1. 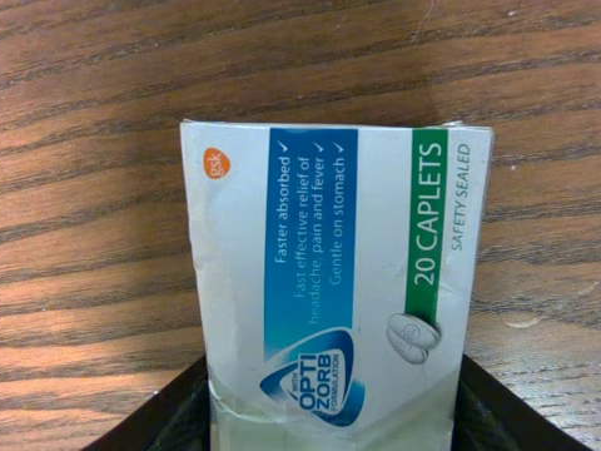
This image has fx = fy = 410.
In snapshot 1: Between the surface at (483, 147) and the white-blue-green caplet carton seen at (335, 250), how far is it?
0.030 m

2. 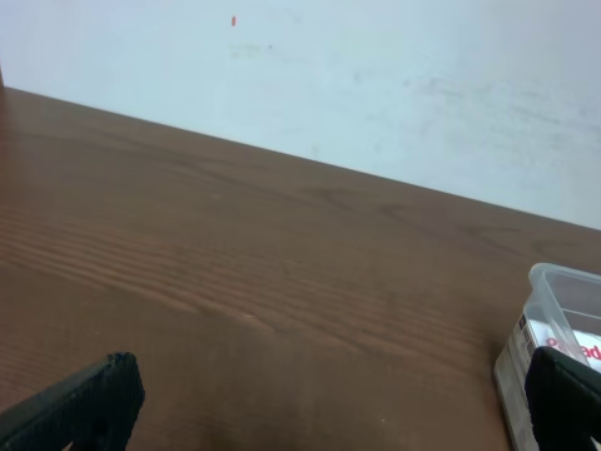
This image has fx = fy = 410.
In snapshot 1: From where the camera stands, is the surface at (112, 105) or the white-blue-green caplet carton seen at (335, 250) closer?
The white-blue-green caplet carton seen at (335, 250)

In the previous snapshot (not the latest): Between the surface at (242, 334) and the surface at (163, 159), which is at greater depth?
The surface at (163, 159)

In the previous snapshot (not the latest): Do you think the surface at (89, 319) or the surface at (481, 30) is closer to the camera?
The surface at (481, 30)

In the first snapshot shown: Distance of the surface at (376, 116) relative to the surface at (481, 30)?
0.028 m

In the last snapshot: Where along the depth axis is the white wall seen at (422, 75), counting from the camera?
0.515 m

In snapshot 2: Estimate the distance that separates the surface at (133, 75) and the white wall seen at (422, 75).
0.400 m

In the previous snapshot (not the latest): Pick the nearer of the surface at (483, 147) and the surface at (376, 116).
The surface at (483, 147)

